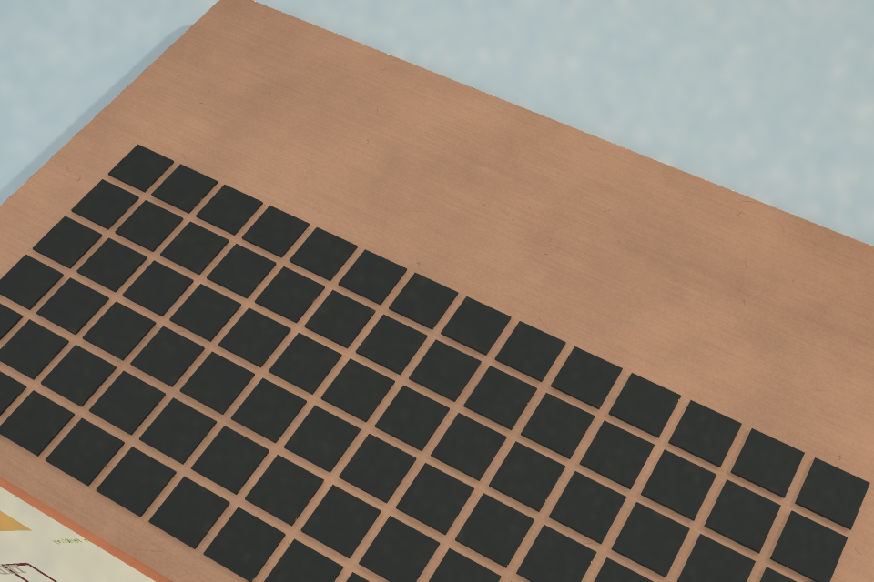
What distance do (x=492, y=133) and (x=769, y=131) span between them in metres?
0.103

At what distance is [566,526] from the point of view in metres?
0.316

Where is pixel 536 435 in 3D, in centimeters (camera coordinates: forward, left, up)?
(33.2, -2.9, -4.2)

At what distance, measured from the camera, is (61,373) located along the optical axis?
1.139ft

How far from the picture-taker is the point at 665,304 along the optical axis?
360mm

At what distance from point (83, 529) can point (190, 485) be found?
0.031 metres

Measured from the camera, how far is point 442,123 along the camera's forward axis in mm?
409

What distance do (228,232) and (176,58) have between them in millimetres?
90

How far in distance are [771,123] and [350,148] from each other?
0.156m

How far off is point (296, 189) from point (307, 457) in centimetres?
10.4

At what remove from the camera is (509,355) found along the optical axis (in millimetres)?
349

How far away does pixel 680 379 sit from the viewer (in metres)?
0.344

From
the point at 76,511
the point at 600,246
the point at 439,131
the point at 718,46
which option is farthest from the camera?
the point at 718,46

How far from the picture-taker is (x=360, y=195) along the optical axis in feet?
1.277

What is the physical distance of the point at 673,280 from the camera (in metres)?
0.366

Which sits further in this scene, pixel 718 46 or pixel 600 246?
pixel 718 46

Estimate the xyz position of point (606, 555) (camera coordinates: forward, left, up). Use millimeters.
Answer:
(311, -46, -72)

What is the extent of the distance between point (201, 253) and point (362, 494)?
0.337 ft

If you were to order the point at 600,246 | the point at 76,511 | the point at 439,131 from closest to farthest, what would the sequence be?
the point at 76,511, the point at 600,246, the point at 439,131

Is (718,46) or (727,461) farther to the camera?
(718,46)

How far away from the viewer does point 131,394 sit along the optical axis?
1.124 ft

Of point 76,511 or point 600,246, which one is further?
point 600,246

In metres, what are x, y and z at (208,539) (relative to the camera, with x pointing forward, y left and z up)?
(0.315, 0.063, -0.068)
